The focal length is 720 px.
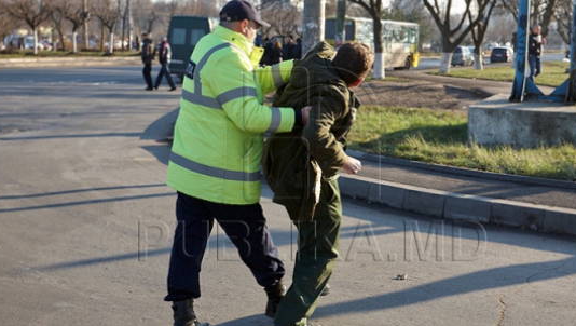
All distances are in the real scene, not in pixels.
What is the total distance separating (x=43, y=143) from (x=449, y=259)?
24.8ft

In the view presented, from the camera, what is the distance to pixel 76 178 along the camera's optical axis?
844cm

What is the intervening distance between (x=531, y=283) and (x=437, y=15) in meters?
24.8

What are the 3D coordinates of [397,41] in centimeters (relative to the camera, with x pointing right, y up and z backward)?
(629, 697, -4122)

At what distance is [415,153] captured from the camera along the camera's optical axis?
9.31 metres

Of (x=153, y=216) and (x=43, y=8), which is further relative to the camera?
(x=43, y=8)

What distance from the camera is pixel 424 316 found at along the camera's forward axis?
14.0ft

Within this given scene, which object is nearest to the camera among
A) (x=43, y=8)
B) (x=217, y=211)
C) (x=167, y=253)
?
(x=217, y=211)

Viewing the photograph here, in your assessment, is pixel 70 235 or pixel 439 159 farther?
pixel 439 159

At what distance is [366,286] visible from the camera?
4.88 metres

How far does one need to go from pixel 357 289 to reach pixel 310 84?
1.66 metres

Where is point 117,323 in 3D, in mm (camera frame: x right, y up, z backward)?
(-989, -927, -4161)

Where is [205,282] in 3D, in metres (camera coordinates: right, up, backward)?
(-0.57, -0.82, -4.92)

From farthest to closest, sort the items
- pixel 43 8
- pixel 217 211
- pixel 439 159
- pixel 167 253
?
1. pixel 43 8
2. pixel 439 159
3. pixel 167 253
4. pixel 217 211

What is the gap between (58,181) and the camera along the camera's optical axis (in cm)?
823

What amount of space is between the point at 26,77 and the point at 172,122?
1425 cm

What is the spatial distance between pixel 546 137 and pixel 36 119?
9.32m

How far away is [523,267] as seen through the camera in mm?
5316

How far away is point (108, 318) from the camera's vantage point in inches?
166

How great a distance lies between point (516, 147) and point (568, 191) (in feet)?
8.73

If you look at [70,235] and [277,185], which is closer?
[277,185]

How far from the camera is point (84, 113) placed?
49.2 ft

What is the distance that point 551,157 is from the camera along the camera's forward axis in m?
8.70
